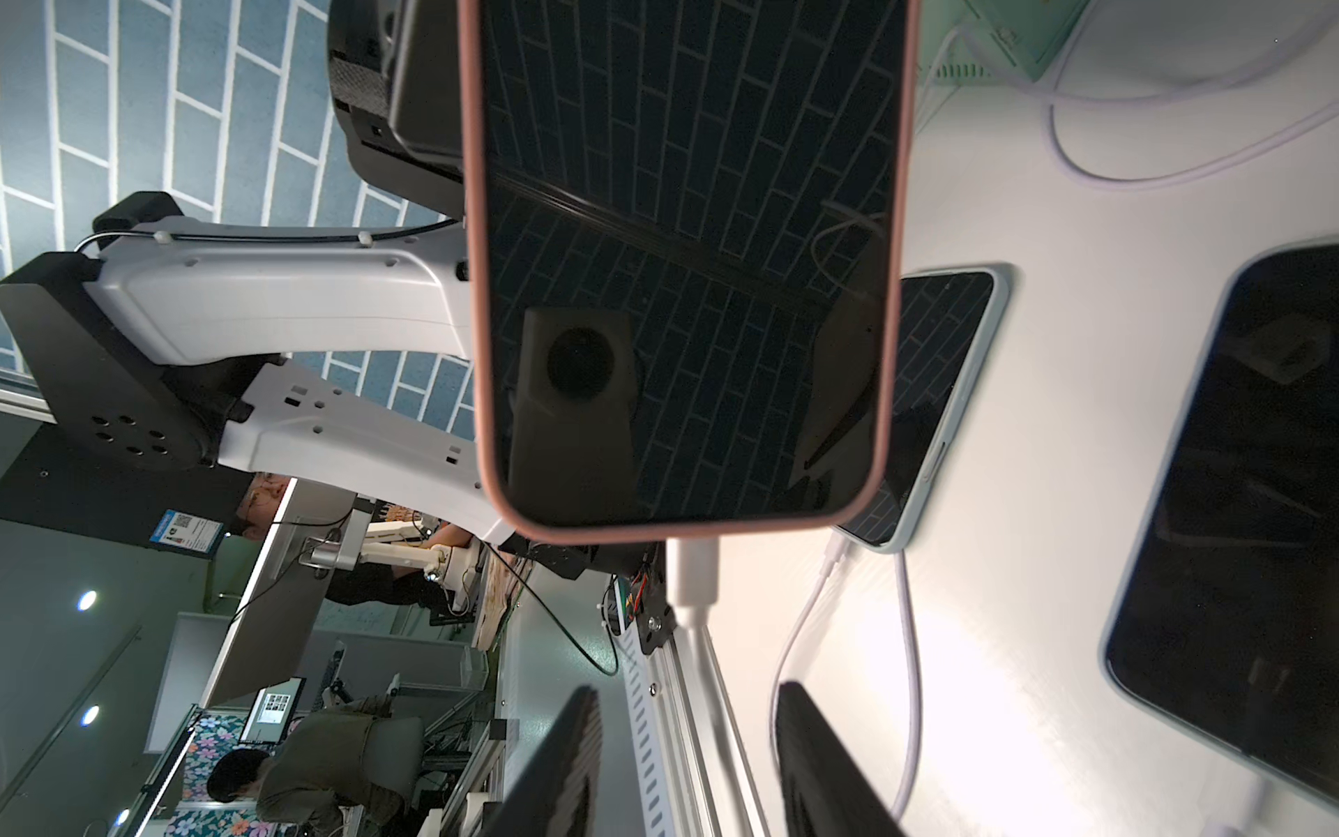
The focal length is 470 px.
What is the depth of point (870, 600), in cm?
25.5
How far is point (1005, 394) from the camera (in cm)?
22.6
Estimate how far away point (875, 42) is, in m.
0.074
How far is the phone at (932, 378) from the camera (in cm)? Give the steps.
Actual size ≈ 14.9 cm
Endpoints: (889, 551), (960, 268)
Size in pixels = √((960 − 889)² + (551 − 268)²) = 292 px
Depth = focal length × actual size ÷ size in pixels = 470 × 14.9 ÷ 292 = 24.0 cm
